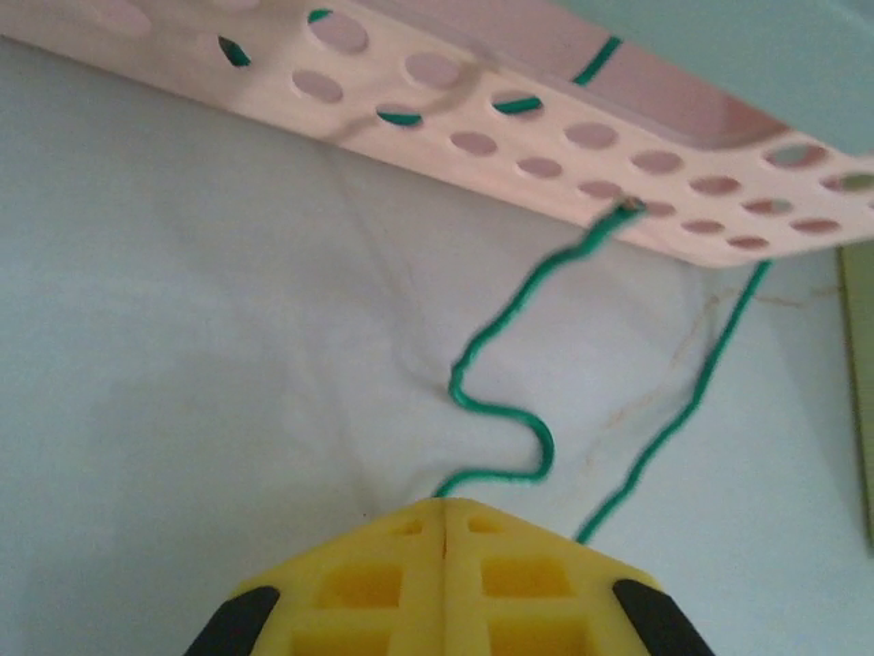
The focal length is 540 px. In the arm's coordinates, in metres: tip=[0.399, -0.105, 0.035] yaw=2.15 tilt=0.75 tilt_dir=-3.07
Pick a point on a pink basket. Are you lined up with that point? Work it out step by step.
Pink basket: at (545, 137)
Going straight down, the gripper lands at: (410, 513)
Offset right in the picture: about 0.010 m
Offset up in the picture: about 0.064 m
Picture right, in the arm's axes = (cos(yaw), sin(yaw)) = (cos(2.15), sin(2.15)) = (-0.547, 0.837)
Picture up, in the arm's axes = (-sin(yaw), cos(yaw)) = (-0.837, -0.547)
Move = offset right * picture right + offset up * picture up = 0.010 * (-0.547, 0.837) + 0.064 * (-0.837, -0.547) = (-0.059, -0.027) m
New position = tip + move = (0.399, -0.105) + (-0.059, -0.027) = (0.340, -0.132) m
Distance to move = sqrt((-0.059)^2 + (-0.027)^2) = 0.065 m
Lined up (within 0.02 m)? 0.065 >= 0.02, so no
